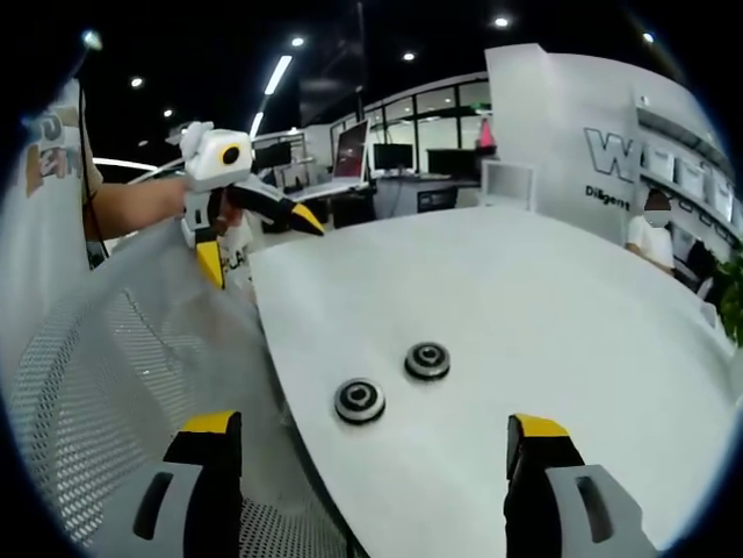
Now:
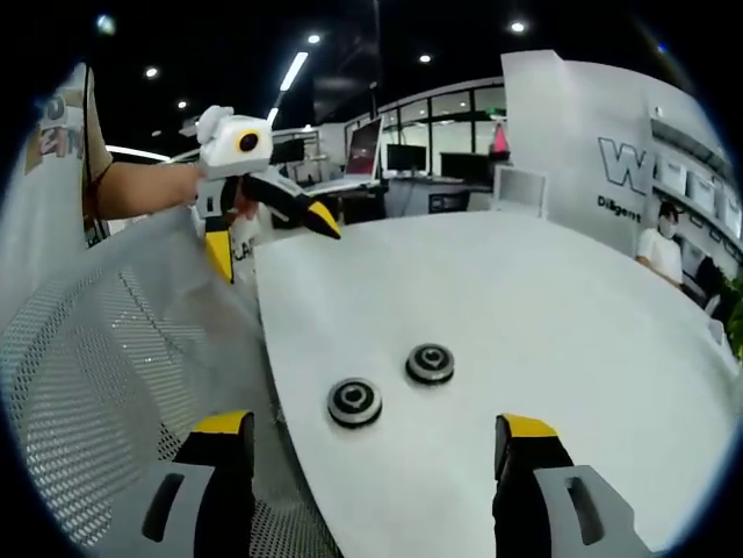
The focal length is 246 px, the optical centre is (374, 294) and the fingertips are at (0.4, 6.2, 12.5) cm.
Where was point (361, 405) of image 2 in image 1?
[366, 403]
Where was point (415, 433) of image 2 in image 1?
[417, 426]
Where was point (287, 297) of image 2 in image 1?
[284, 302]
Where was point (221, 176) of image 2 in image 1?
[206, 188]
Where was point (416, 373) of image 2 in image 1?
[414, 370]
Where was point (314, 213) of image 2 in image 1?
[298, 214]
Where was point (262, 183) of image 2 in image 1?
[246, 191]
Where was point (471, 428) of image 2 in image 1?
[470, 420]
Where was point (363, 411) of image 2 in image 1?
[368, 409]
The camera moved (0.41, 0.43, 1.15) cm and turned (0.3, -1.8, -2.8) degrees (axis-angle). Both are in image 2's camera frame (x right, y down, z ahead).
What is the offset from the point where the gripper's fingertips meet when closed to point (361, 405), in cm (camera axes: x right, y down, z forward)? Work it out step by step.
In image 1: (366, 403)
Lens distortion: small
Without the rotation = (366, 403) rotated by (-0.3, 1.8, 2.8) degrees = (368, 404)
Parallax in x = 368 - 361 = 7 px, too small to triangulate
Depth ≈ 16.7 cm
Right of the camera ≈ -0.9 cm
Down from the camera ≈ 8.1 cm
Offset = (right, down, depth) - fingertips = (-0.9, 8.1, 16.7) - (0.4, 6.2, 12.5) = (-1.3, 1.9, 4.2) cm
Between the fingers? no
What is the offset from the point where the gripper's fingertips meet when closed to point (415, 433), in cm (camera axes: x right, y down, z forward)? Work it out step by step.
In image 1: (417, 426)
Lens distortion: too large to triangulate
Depth ≈ 16.4 cm
Right of the camera ≈ 3.1 cm
Down from the camera ≈ 10.5 cm
Offset = (right, down, depth) - fingertips = (3.1, 10.5, 16.4) - (0.4, 6.2, 12.5) = (2.7, 4.3, 3.9) cm
Between the fingers? no
